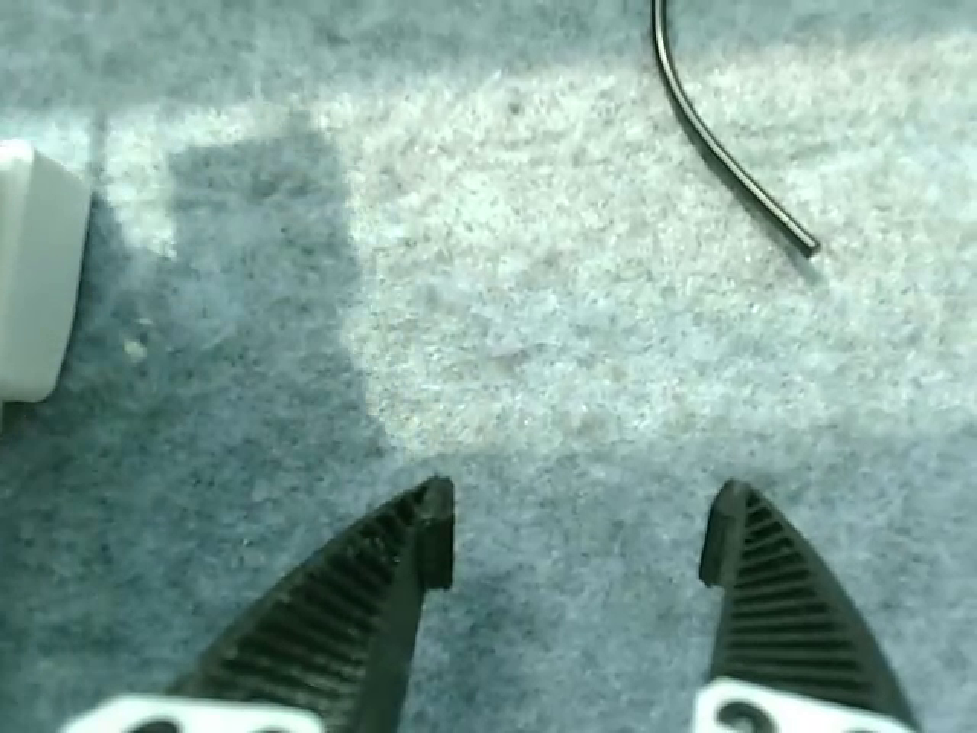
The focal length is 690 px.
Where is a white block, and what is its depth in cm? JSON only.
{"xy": [32, 290], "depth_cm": 13.6}
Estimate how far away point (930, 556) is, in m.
0.133
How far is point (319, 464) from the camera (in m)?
0.139
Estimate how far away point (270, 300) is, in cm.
14.4
